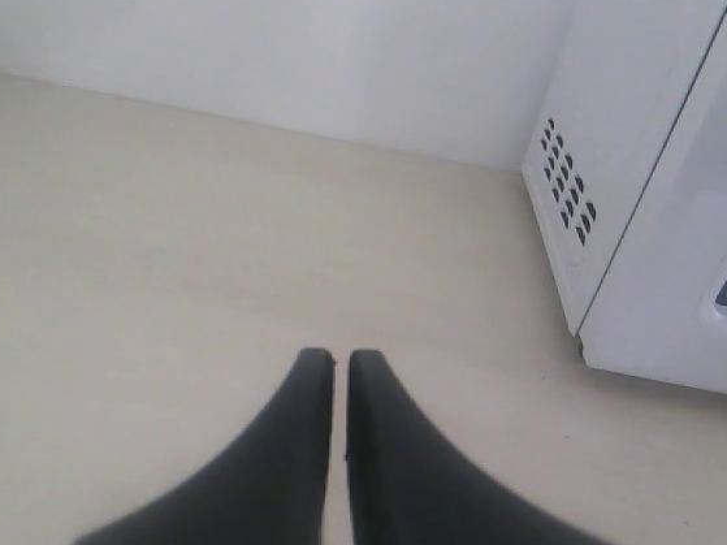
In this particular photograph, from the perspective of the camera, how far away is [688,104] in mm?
327

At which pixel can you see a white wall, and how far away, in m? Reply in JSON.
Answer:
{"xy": [264, 30], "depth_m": 0.604}

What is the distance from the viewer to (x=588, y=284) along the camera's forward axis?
42.0 cm

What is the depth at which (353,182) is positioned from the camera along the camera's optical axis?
1.976 feet

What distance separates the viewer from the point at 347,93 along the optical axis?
24.92 inches

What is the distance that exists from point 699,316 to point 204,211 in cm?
36.1

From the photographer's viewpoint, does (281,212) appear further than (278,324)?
Yes

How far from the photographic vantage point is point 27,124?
0.599 metres

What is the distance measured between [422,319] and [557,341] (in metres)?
0.095

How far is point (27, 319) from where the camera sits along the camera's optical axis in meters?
0.389

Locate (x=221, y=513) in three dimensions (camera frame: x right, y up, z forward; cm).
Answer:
(-1.4, -2.4, 6.4)

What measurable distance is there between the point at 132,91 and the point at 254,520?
0.668m

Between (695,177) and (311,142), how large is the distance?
0.417 metres

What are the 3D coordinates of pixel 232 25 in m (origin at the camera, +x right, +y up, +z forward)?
(-0.125, 0.236, 0.603)

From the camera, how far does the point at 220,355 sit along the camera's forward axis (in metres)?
0.388

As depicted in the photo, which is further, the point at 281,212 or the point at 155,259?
the point at 281,212

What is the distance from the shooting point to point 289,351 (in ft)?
1.312

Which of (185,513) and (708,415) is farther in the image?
(708,415)
